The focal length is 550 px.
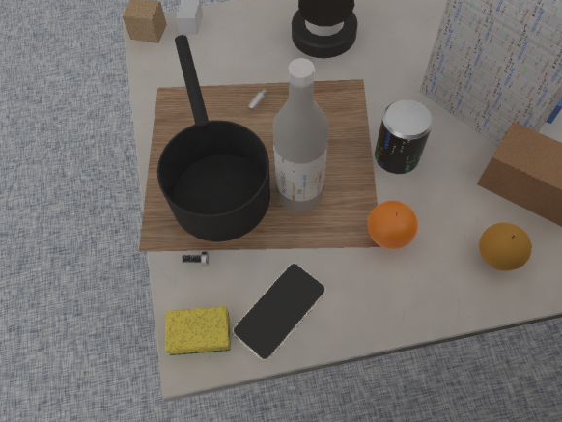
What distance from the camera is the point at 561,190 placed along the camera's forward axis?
0.804 m

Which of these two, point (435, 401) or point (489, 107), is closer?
point (489, 107)

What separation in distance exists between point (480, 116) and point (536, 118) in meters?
0.101

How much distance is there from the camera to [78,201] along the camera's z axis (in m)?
1.834

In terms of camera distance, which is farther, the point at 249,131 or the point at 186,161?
the point at 186,161

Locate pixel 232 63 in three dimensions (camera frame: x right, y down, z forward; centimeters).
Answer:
(-9.3, -28.2, 103.6)

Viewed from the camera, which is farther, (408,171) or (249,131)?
(408,171)

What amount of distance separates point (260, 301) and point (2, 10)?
2106 mm

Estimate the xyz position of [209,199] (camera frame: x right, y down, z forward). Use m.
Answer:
(-0.118, -0.019, 0.899)

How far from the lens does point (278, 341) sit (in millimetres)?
790

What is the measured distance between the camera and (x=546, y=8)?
2.292 ft

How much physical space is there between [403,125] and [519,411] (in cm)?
105.0

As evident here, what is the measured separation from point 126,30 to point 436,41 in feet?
1.982

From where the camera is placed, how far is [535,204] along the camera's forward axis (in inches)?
33.85

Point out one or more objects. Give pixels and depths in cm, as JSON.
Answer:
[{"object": "bottle", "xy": [300, 142], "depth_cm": 71.6}, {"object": "box", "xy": [144, 19], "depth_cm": 101.2}, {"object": "sponge", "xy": [197, 330], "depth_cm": 77.8}]

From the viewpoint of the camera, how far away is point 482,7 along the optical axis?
769mm

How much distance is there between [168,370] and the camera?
782mm

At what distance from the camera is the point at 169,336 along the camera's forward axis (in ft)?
2.542
